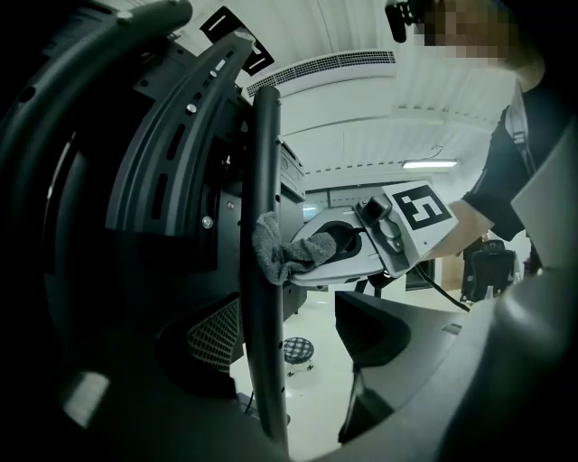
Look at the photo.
**Question:** What is the true 3D distance from the pole @ (264, 298) to the cloth @ (282, 251)?
[1] 6.0 cm
[2] 3.5 cm
**Answer:** [1] 6.0 cm

**Question:** Of the pole @ (264, 298) and the point at (319, 308), which one is farther from the camera?
[1] the point at (319, 308)
[2] the pole @ (264, 298)
**Answer:** [1] the point at (319, 308)

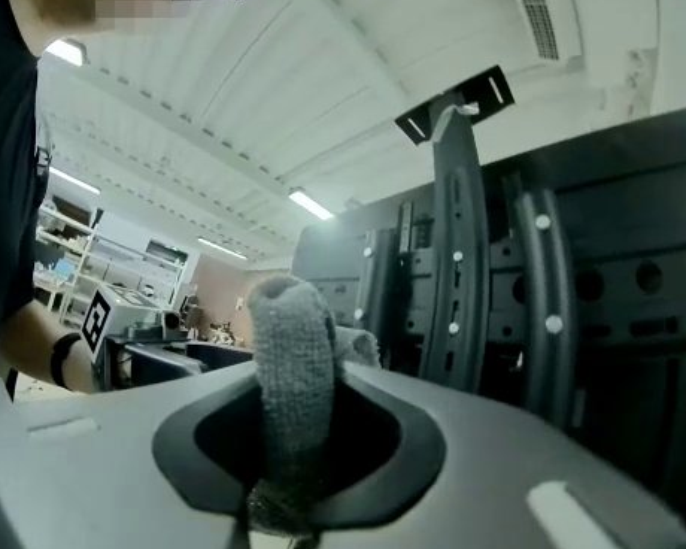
**Question:** What is the true 3D distance from the grey cloth @ (294, 387) to the point at (501, 240)?
[1] 13.4 cm
[2] 43.1 cm
[3] 29.2 cm
[4] 19.8 cm
**Answer:** [3] 29.2 cm

**Question:** Of the grey cloth @ (294, 387) and the point at (461, 205), which one is farther from the camera?
[1] the point at (461, 205)
[2] the grey cloth @ (294, 387)
**Answer:** [1] the point at (461, 205)

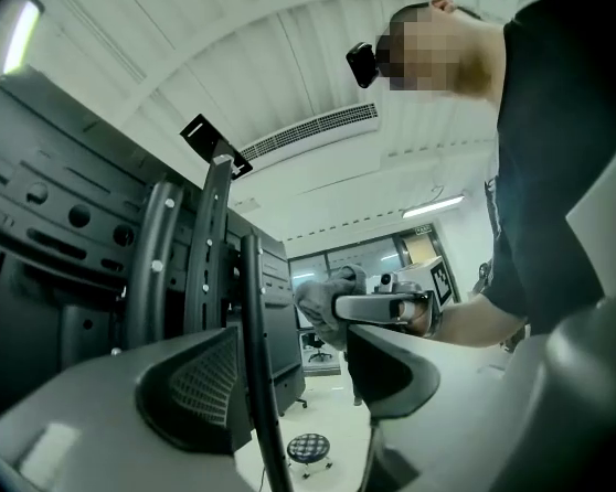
**Question:** What is the true 3D distance from the cloth @ (321, 297) to the point at (211, 290)?
[1] 33.6 cm
[2] 13.7 cm
[3] 52.7 cm
[4] 21.4 cm
**Answer:** [4] 21.4 cm

**Question:** Of the point at (211, 290) and the cloth @ (321, 297), which one is farther from the camera?
[1] the point at (211, 290)
[2] the cloth @ (321, 297)
**Answer:** [1] the point at (211, 290)

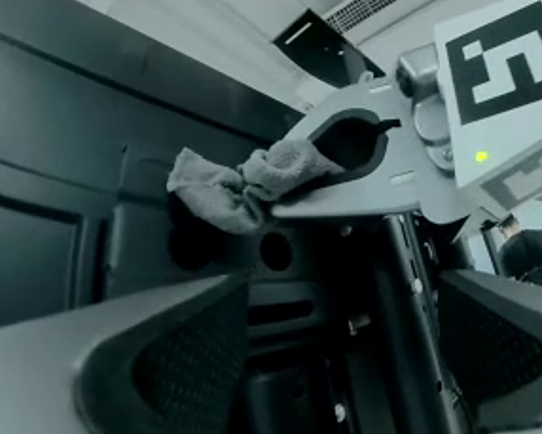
**Question:** What is the true 3D distance from the point at (194, 122) to the point at (124, 190)?
[1] 35.2 cm
[2] 17.6 cm
[3] 8.8 cm
**Answer:** [2] 17.6 cm

**Question:** Of the point at (453, 169) and the point at (126, 289), which one is farther from the camera?
[1] the point at (453, 169)
[2] the point at (126, 289)
**Answer:** [2] the point at (126, 289)

